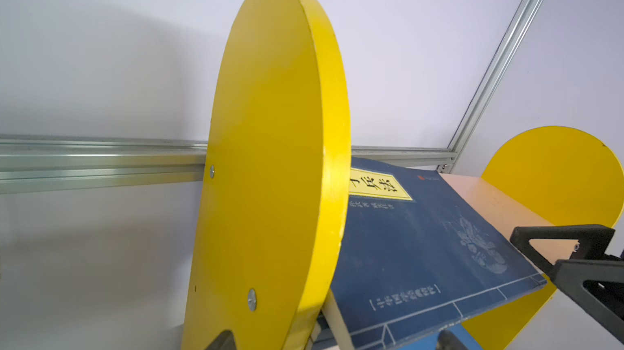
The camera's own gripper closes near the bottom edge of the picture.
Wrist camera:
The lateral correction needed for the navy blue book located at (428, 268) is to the right.
